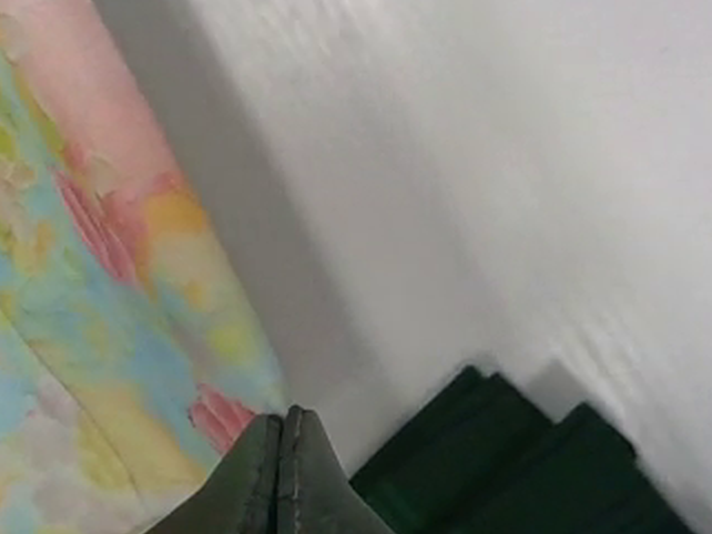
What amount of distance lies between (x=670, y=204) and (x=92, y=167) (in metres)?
0.14

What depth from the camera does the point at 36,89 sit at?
0.20 metres

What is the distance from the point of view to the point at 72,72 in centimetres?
19.7

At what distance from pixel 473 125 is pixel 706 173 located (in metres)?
0.06

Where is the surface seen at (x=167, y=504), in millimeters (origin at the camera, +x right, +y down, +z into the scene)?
(-49, 61, 222)

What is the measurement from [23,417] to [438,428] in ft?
0.35

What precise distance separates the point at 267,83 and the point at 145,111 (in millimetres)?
33

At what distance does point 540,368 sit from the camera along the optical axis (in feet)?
0.72

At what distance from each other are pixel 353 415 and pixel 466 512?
3.9cm

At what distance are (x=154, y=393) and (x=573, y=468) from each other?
102 mm

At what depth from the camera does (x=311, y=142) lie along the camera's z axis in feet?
0.71

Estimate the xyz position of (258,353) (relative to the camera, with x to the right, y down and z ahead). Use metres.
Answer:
(-0.023, 0.021, 0.206)

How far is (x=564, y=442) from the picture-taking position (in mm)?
200

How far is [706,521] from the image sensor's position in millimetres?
219

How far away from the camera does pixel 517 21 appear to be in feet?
0.69

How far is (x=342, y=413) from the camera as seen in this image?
0.22 meters

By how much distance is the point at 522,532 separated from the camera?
196 millimetres

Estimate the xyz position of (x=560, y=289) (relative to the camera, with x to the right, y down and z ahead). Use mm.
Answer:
(49, 6, 216)
